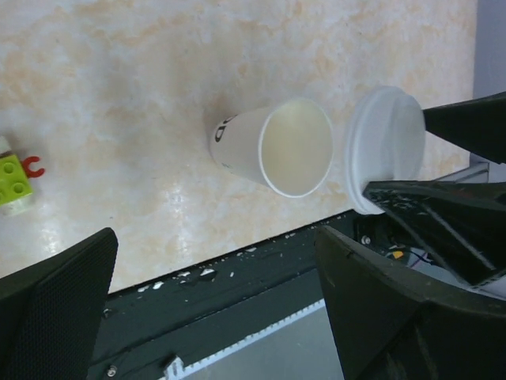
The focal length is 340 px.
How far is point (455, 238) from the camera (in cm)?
18.4
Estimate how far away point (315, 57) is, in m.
0.439
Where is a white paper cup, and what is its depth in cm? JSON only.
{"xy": [257, 154], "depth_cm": 28.3}
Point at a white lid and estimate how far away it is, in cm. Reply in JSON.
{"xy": [385, 138], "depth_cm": 21.8}
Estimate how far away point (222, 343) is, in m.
0.422
